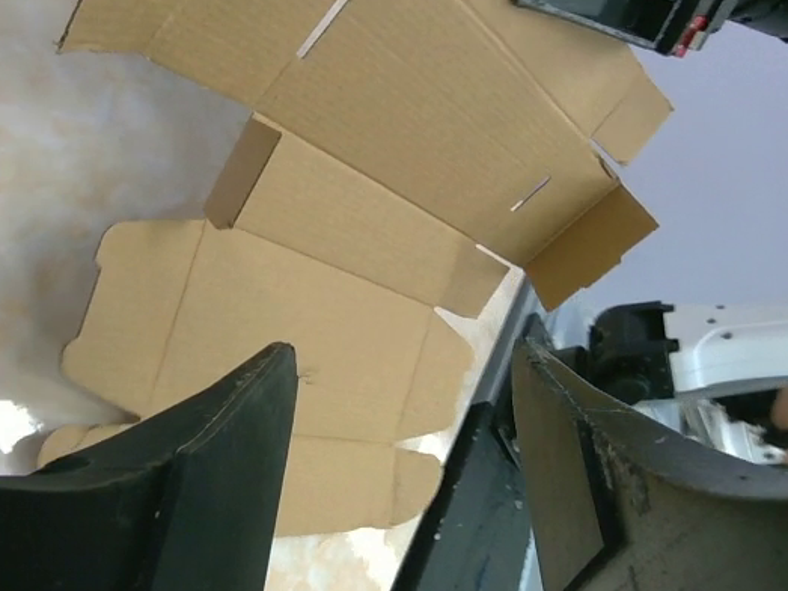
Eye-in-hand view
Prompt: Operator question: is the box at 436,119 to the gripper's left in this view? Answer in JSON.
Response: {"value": false}

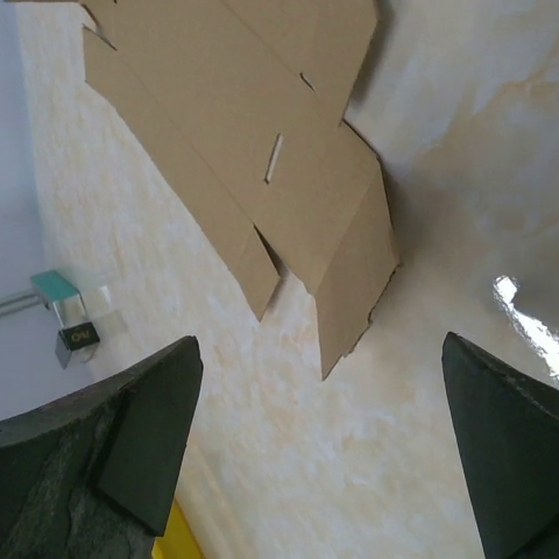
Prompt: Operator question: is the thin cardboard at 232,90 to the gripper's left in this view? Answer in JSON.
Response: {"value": true}

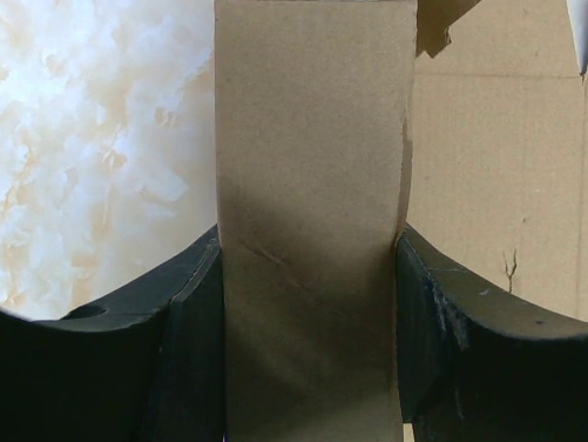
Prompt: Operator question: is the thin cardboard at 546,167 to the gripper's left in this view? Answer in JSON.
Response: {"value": false}

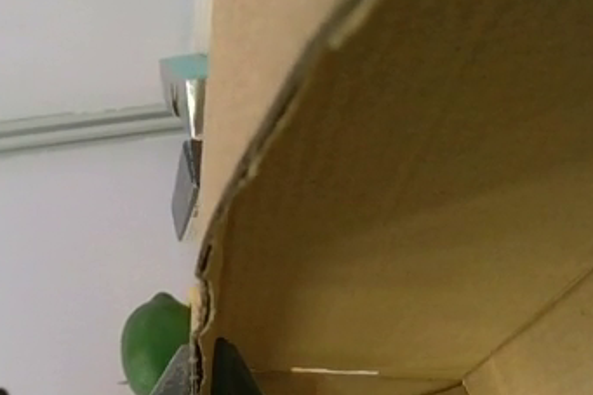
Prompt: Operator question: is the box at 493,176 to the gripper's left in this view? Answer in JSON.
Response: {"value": false}

